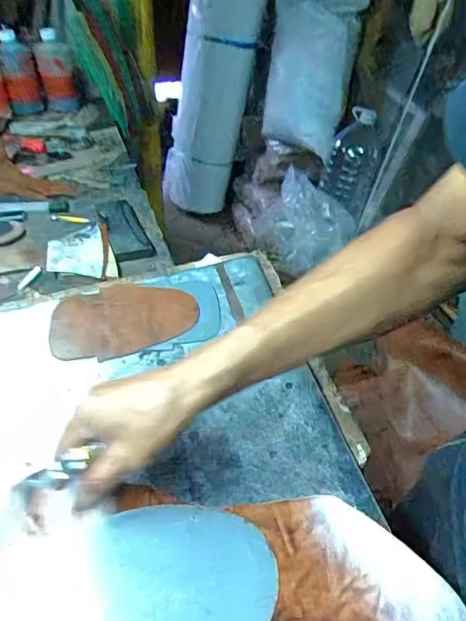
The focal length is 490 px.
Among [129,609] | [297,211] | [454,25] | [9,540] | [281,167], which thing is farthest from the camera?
[281,167]

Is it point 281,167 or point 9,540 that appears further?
point 281,167

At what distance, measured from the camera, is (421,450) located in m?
1.433

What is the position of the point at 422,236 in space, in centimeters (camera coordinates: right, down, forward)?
(14.1, -5.5, 36.1)

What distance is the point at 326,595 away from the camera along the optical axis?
355 millimetres

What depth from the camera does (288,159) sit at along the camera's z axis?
78.90 inches

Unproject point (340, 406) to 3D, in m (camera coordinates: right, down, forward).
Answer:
(0.108, 0.097, 0.485)

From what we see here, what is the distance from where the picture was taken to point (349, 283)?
14.40 inches

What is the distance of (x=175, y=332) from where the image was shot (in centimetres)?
54.7

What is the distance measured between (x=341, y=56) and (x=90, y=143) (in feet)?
4.216

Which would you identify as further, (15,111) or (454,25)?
(454,25)

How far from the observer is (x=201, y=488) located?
1.373 ft

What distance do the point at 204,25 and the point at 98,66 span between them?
36.62 inches

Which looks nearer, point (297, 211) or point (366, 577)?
point (366, 577)

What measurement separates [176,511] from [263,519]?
0.239 ft

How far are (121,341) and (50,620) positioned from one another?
270 millimetres

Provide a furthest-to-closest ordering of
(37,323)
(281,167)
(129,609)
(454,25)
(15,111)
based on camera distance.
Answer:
(281,167) > (454,25) > (15,111) > (37,323) > (129,609)

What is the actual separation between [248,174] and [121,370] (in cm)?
200.2

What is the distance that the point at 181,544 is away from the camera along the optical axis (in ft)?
1.252

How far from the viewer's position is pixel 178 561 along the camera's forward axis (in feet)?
1.222

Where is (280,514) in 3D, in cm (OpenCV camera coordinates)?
(4.0, 17.2, 40.2)

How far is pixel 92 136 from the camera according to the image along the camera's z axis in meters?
0.997

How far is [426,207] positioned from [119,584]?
36.6cm
